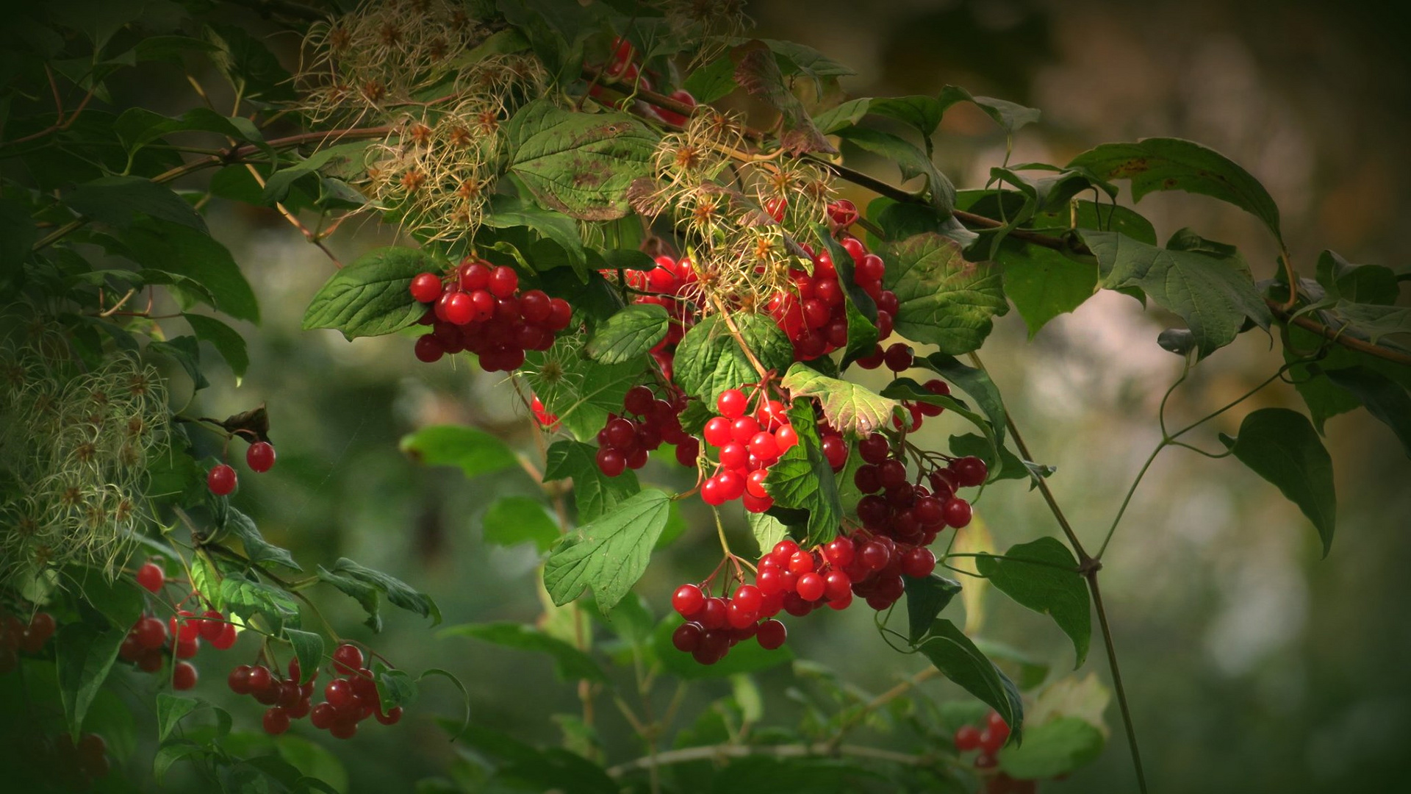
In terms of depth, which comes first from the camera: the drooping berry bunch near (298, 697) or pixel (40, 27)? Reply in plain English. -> Looking at the drooping berry bunch near (298, 697) and pixel (40, 27), the camera sits closer to pixel (40, 27).
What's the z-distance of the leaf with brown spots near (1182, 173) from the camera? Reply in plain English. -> In camera coordinates, the leaf with brown spots near (1182, 173) has a depth of 0.394 m.
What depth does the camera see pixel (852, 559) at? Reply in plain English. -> In this image, the depth of pixel (852, 559) is roughly 0.331 m.
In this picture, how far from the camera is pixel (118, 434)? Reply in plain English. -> The depth at pixel (118, 434) is 0.377 m.
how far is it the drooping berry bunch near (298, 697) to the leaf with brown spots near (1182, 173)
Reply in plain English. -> The drooping berry bunch near (298, 697) and the leaf with brown spots near (1182, 173) are 0.320 m apart.
